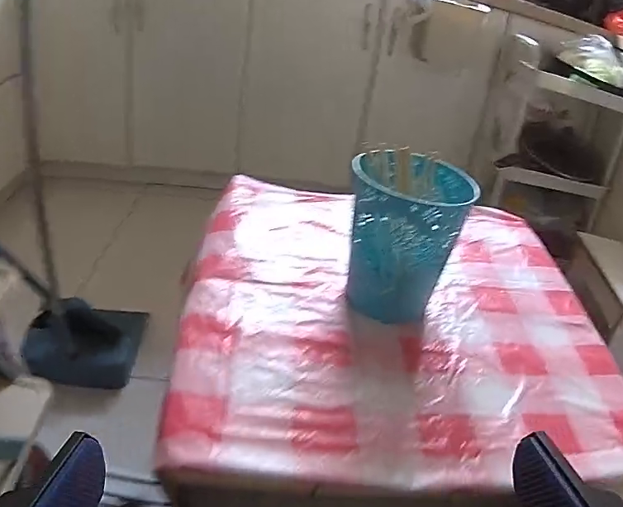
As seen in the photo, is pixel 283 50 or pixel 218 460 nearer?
pixel 218 460

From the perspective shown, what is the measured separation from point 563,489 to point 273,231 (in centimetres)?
61.4

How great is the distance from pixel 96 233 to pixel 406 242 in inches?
45.67

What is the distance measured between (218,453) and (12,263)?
26.95 inches

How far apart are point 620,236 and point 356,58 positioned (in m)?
0.92

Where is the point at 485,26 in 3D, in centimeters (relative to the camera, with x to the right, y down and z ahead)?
(46.7, -62.1, 122.3)

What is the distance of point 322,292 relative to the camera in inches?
23.26

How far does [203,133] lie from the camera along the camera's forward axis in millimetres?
1564

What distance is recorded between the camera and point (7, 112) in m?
1.37

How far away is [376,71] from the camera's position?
1.44 metres

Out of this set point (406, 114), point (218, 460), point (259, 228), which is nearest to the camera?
point (218, 460)

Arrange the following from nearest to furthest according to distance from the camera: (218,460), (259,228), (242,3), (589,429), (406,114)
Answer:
(218,460)
(589,429)
(259,228)
(242,3)
(406,114)

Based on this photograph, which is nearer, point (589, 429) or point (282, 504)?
point (282, 504)

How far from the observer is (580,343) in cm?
56.4

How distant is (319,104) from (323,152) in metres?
0.16

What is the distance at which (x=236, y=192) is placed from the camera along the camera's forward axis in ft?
2.51

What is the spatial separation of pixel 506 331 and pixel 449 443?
20.4 centimetres

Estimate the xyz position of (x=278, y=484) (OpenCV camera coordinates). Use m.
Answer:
(-0.026, 0.181, 0.370)

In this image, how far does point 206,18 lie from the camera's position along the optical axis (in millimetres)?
1360

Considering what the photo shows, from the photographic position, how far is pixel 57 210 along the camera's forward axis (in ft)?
4.85

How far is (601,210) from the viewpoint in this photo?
1379mm

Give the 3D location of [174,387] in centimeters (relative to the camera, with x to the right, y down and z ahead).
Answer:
(-12.3, 11.9, 43.2)
